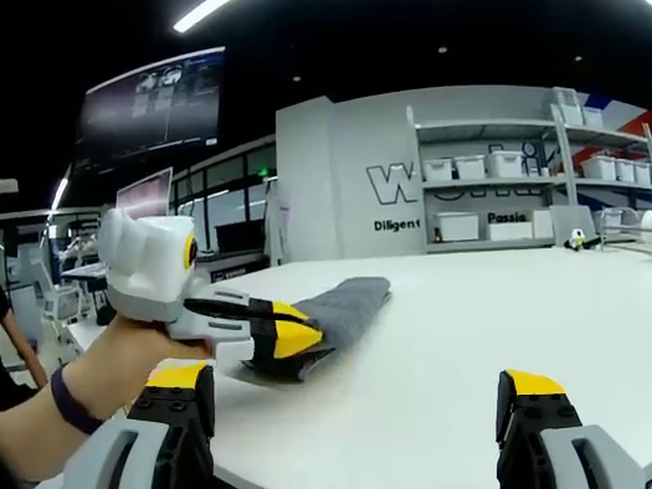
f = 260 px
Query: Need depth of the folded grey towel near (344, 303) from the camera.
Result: Somewhere near 0.371 m.
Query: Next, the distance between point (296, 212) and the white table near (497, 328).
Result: I get 2.869 m.
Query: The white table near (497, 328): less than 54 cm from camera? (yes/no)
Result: Yes.
